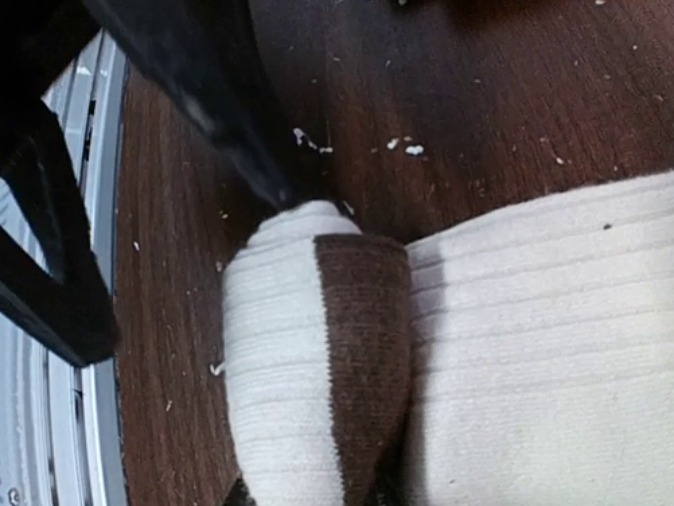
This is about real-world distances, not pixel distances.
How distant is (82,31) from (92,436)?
0.145m

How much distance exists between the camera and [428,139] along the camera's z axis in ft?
0.386

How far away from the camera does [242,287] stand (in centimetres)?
8.9

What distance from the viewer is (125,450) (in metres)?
0.142

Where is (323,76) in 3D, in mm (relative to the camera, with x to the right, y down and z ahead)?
(-4, -57, 140)

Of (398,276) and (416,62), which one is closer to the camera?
(398,276)

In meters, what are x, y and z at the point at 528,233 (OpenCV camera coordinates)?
(0.040, -0.004, 0.091)

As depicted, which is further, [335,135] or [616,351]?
[335,135]

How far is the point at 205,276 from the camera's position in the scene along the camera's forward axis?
0.466ft

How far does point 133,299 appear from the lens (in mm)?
157

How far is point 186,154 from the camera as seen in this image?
0.530ft

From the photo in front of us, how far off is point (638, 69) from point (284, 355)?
0.360ft

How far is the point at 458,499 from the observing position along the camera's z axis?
0.081 m

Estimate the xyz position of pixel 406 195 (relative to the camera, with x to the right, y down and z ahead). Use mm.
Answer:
(18, -15, 117)

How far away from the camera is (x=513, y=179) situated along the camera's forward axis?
0.342ft

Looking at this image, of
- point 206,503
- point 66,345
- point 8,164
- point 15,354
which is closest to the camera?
point 66,345

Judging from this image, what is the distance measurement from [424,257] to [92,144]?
0.179m

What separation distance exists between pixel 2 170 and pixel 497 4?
146 millimetres

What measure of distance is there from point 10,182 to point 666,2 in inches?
7.32

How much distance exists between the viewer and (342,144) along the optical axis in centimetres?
13.0

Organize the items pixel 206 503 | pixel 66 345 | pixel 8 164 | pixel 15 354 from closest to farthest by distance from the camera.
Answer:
pixel 66 345 → pixel 8 164 → pixel 206 503 → pixel 15 354

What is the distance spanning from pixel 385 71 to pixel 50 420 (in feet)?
0.642

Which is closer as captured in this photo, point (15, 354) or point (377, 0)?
point (377, 0)
